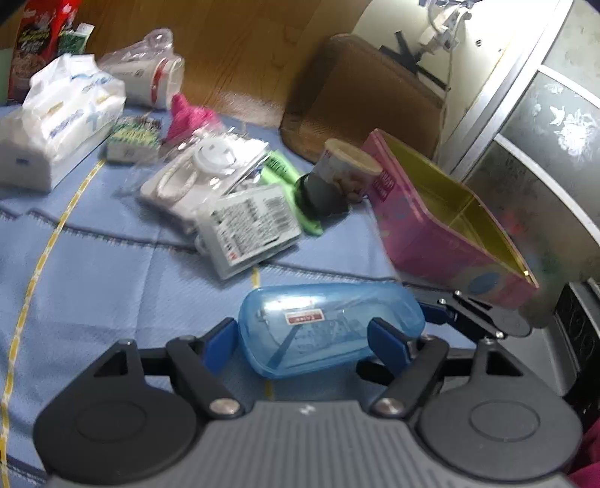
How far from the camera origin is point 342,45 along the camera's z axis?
1.370 ft

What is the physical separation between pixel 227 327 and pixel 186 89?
0.47 m

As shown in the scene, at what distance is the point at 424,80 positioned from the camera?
521 mm

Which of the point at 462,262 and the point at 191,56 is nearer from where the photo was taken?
the point at 462,262

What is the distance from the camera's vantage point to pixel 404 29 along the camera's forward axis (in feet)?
1.37

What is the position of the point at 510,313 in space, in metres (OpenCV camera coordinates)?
(0.189, 0.052, 0.204)

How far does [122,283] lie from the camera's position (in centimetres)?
14.7

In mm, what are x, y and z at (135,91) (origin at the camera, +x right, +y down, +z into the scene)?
(-256, -248, 304)

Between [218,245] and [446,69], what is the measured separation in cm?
69.1

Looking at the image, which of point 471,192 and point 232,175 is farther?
point 471,192

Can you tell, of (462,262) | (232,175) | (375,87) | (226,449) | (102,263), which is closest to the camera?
(226,449)

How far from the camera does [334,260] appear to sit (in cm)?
26.0

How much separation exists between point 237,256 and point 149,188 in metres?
0.10

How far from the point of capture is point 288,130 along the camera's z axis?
0.48 m

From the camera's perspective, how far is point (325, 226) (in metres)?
0.29

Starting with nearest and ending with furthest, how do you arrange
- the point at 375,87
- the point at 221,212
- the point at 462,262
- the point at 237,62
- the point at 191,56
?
1. the point at 221,212
2. the point at 462,262
3. the point at 191,56
4. the point at 237,62
5. the point at 375,87

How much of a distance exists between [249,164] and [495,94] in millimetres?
734

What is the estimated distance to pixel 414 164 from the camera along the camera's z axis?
530 millimetres

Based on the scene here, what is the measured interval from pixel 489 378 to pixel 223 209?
0.19 metres

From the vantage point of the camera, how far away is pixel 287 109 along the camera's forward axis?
0.50m

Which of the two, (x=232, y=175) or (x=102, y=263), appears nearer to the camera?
(x=102, y=263)

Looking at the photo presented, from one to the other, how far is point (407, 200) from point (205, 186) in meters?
0.22

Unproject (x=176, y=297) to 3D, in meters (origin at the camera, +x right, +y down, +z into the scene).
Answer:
(-0.082, 0.025, 0.161)
